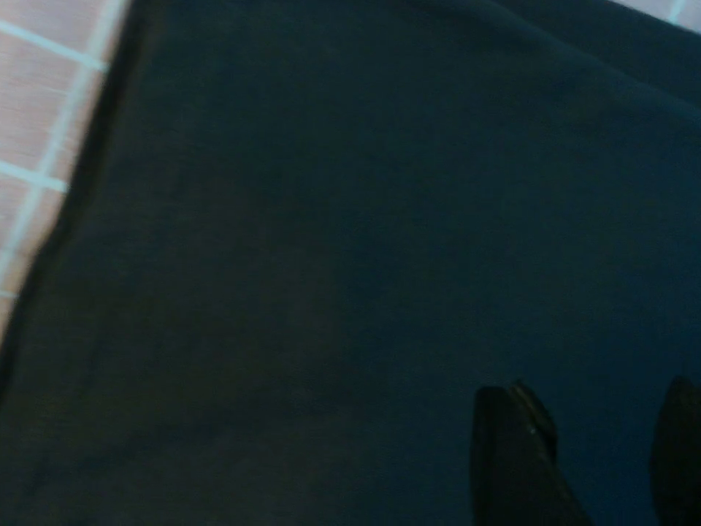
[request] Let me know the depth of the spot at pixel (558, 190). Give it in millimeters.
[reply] 253 millimeters.
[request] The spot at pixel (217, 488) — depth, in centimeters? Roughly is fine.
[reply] 23 centimeters.
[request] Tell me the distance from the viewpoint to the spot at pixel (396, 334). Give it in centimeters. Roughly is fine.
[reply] 24 centimeters.
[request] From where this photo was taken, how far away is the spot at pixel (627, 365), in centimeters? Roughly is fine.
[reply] 27 centimeters.
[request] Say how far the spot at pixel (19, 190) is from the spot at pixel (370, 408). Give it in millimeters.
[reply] 140 millimeters.
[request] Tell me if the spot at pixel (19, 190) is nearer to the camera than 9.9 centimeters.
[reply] No.
